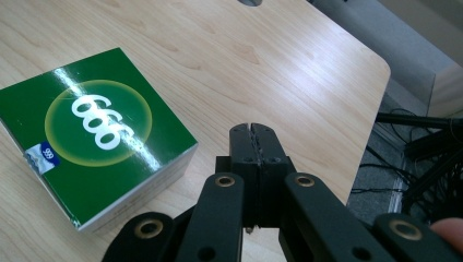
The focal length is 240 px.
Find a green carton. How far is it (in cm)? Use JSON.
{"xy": [106, 144], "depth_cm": 12.8}
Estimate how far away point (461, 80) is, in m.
1.380
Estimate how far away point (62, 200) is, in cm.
11.2
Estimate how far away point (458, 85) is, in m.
1.366
